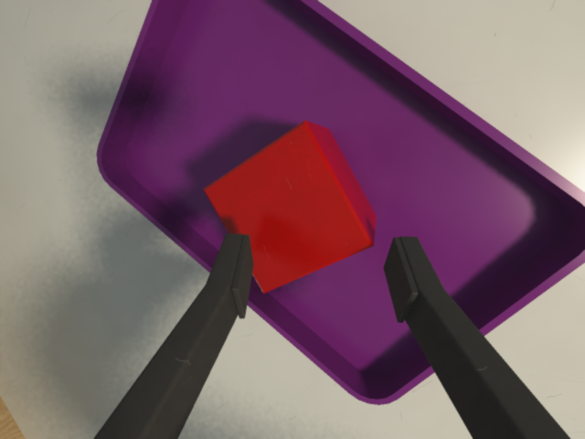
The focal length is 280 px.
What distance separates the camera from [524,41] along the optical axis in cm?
14.1

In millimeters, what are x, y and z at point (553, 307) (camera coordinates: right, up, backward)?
(152, -51, -165)

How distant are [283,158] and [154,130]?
0.457 feet

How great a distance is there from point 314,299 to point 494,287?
113 millimetres

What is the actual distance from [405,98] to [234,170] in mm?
105

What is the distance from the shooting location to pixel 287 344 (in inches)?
8.93

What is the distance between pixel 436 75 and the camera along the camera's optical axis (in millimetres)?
155

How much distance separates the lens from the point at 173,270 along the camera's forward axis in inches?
9.61

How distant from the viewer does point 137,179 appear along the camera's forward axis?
0.752 feet

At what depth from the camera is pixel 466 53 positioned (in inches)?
5.88

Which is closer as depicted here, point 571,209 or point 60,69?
point 571,209

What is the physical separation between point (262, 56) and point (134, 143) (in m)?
0.12

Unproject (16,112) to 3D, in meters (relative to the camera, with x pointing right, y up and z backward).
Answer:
(-0.249, 0.097, -0.256)

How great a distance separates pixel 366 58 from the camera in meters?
0.16

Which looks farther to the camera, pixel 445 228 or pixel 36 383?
pixel 36 383

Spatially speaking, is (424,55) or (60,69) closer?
(424,55)

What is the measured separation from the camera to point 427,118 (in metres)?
0.16
